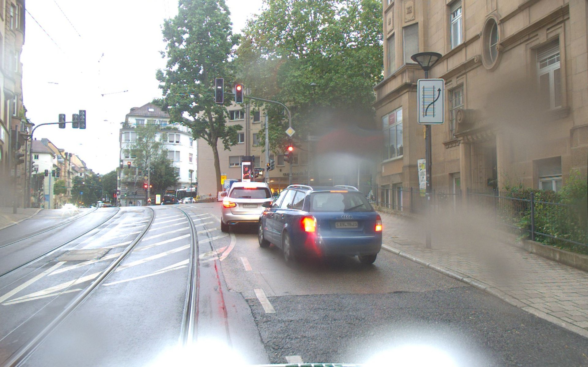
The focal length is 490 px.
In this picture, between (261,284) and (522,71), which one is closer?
(261,284)

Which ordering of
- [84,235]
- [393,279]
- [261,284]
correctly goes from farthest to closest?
[84,235] > [393,279] > [261,284]

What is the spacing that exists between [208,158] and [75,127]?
33739mm

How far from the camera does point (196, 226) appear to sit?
653 inches

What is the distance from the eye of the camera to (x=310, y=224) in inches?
337

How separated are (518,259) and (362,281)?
12.0ft

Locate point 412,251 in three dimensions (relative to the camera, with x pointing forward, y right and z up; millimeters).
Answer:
(10900, 2496, -1501)

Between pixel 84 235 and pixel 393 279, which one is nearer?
pixel 393 279

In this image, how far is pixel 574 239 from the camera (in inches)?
377

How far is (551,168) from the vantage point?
14018 millimetres

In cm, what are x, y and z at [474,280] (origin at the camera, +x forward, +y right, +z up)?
(774, 275, -149)

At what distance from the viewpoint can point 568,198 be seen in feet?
30.3

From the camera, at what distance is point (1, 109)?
33.0m

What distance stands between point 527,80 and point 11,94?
34502mm

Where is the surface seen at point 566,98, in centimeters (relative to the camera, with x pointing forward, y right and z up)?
(1329, 719, 209)

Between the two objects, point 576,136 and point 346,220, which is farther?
point 576,136

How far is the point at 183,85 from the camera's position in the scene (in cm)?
6170

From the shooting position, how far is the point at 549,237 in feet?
34.2

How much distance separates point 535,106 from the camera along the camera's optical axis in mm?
14602

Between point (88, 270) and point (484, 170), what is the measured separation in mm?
13453

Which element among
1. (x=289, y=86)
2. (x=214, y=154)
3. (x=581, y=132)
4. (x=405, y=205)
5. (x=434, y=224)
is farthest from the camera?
(x=214, y=154)

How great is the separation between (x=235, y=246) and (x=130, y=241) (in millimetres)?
3161

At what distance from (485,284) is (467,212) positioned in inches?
401
